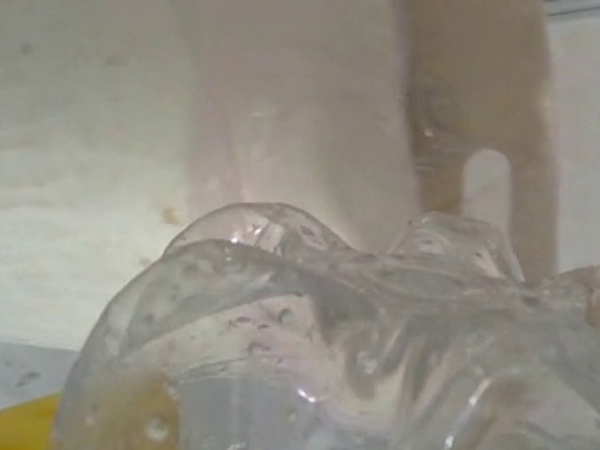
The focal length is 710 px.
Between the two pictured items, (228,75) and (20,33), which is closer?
(228,75)

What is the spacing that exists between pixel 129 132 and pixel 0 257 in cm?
9.5

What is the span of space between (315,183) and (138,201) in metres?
0.068

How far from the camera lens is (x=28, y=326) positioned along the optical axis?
0.322 m

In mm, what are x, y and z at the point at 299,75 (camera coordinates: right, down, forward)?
(0, -39, 186)

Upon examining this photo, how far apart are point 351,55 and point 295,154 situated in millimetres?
31

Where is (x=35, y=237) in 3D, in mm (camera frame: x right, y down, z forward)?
(-93, 4, 265)

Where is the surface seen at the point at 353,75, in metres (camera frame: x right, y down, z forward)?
(0.014, -0.038, 0.177)

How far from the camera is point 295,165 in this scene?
7.50 inches

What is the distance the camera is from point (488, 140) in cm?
40.3

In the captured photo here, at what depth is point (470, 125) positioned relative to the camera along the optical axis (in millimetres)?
407

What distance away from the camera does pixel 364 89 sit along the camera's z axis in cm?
17.6

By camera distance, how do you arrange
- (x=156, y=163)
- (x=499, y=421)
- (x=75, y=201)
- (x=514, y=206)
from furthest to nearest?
(x=514, y=206), (x=75, y=201), (x=156, y=163), (x=499, y=421)

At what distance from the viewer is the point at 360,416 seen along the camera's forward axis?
6.6 cm

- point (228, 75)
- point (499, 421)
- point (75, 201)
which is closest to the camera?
point (499, 421)

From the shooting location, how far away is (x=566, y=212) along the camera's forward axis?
29.87 inches

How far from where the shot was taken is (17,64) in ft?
0.813

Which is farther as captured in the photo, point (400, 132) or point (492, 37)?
point (492, 37)

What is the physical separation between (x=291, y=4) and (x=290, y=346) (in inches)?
5.35

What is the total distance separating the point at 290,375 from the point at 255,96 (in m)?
0.136

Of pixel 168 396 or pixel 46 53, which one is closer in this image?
pixel 168 396

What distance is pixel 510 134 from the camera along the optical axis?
0.399m

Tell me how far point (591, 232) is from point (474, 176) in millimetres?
405
